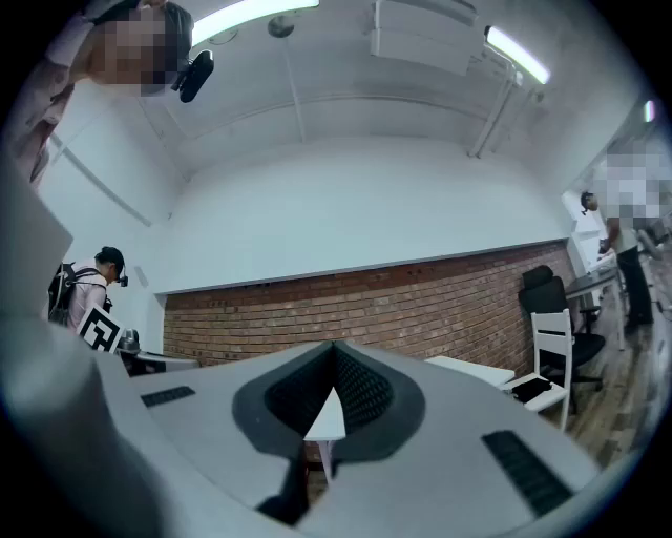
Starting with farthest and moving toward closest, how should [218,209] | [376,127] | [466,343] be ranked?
[376,127] > [218,209] > [466,343]

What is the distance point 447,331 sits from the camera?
36.83 inches

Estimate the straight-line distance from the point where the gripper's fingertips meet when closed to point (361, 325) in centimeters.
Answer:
96.9

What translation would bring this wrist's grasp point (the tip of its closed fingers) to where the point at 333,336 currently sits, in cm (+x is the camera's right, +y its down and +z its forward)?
(-2.0, 40.8, 87.3)

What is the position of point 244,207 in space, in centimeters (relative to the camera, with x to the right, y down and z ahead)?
(-82.9, -52.3, 123.3)

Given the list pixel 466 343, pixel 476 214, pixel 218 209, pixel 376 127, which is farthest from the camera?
pixel 376 127

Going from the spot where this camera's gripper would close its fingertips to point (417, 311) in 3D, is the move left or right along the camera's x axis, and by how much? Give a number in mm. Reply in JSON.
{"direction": "right", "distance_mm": 563}

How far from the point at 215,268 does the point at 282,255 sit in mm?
566

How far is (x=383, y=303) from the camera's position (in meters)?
1.05

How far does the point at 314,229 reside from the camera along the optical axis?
1116 millimetres

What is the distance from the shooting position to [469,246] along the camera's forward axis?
101.7 cm

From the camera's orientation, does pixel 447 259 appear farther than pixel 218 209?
No

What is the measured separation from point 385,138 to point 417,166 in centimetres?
63.3

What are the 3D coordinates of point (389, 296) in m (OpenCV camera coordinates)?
(0.359, 0.213, 1.059)

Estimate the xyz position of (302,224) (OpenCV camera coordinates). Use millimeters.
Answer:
(-257, -313, 1135)

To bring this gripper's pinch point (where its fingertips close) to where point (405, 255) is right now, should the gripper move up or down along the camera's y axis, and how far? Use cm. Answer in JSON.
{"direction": "up", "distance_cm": 12.4}

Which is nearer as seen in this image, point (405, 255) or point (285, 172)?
point (405, 255)

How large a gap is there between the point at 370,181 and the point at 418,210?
1.618 ft

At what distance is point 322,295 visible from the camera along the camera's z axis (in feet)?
3.56

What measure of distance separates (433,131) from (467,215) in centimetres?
145.0

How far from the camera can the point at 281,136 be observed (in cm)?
147.8

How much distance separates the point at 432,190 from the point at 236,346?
2059 millimetres

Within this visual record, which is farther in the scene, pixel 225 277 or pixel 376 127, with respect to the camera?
pixel 376 127

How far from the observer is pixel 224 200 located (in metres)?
1.29

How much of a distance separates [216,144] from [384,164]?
78.89 inches

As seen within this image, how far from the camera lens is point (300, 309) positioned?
1056 millimetres

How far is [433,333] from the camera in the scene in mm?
941
